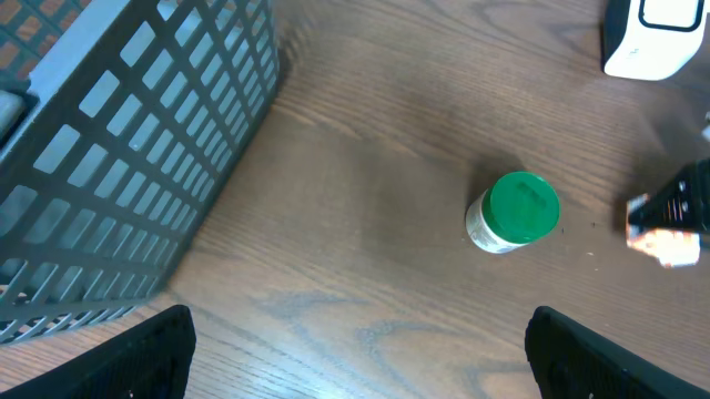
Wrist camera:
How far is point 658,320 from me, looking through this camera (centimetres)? 38 centimetres
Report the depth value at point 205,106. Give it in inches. 12 inches
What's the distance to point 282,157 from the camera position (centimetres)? 43 centimetres
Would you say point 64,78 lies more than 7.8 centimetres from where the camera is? yep
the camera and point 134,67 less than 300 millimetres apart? yep
